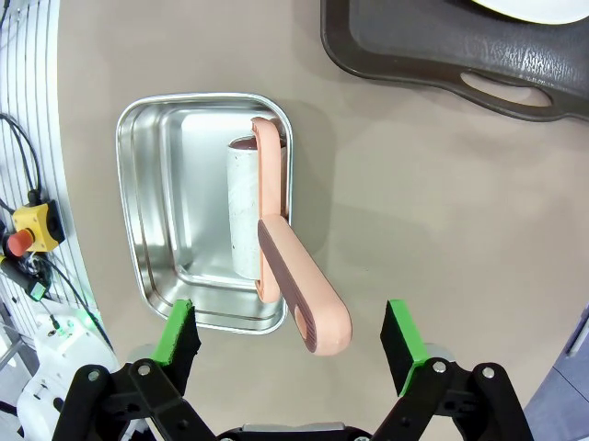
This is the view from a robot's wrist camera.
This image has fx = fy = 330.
Operator: Of pixel (188, 278) and pixel (257, 385), which is a longer way from the camera?
Robot: pixel (257, 385)
Operator: Find which of pixel (421, 183) and pixel (365, 378) lies farther from the camera.
Robot: pixel (365, 378)
Operator: Pixel (429, 54) — depth?
Robot: ~20.8 centimeters
Operator: Between pixel (154, 339) and pixel (175, 115), which is at greater depth?
Robot: pixel (154, 339)
